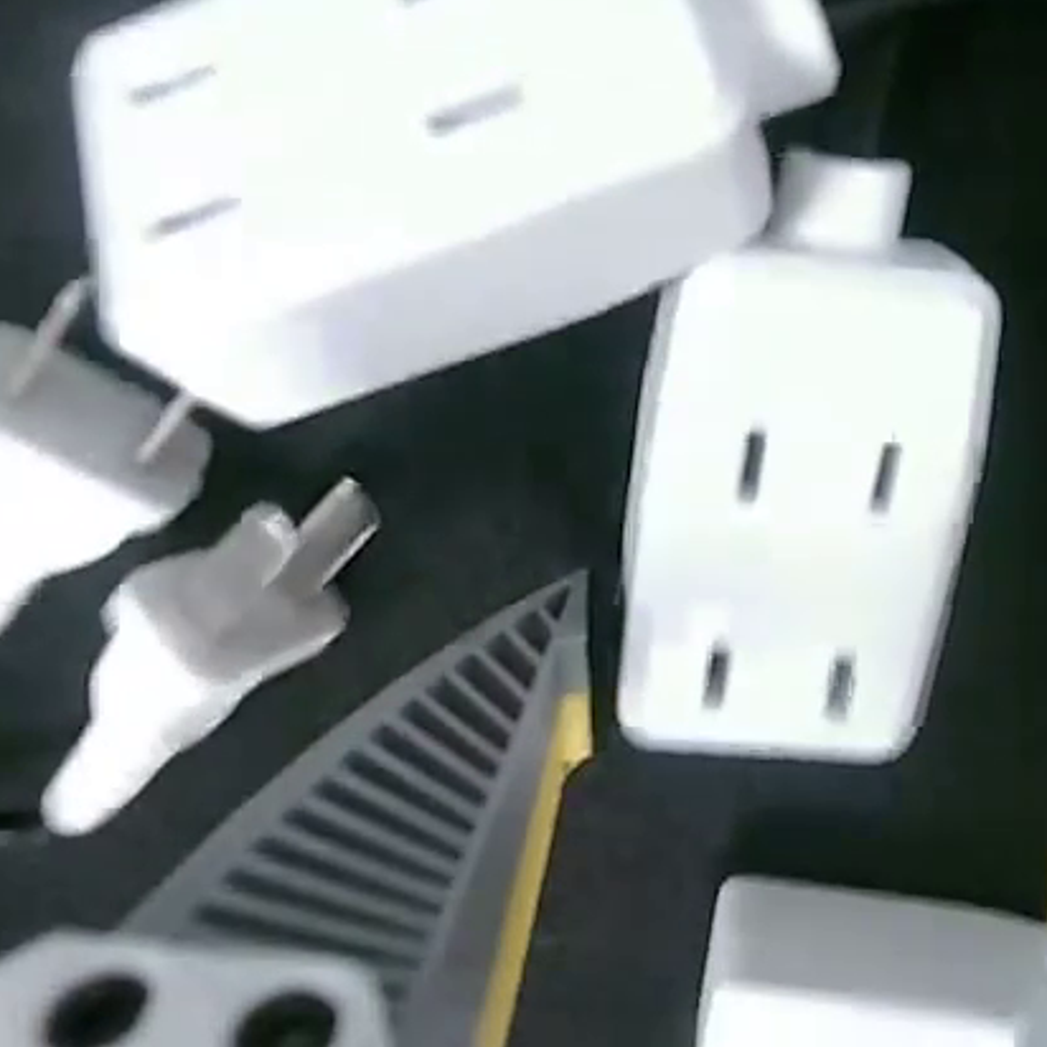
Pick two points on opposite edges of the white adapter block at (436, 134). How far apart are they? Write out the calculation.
Physical size ≈ 5.9 cm
Opposite edges: (93, 254), (816, 2)
Apparent size = sqrt((816 - 93)^2 + (254 - 2)^2) = 766 px
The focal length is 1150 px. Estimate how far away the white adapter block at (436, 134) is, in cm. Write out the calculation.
Distance from the camera = focal length * physical size / apparent size = 1150 * 5.9 / 766 = 8.9 cm
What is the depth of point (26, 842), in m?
0.142
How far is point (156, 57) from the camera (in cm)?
8.8
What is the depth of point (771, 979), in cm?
13.1
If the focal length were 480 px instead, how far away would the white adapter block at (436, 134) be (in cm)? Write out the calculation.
Distance from the camera = focal length * physical size / apparent size = 480 * 5.9 / 766 = 3.7 cm
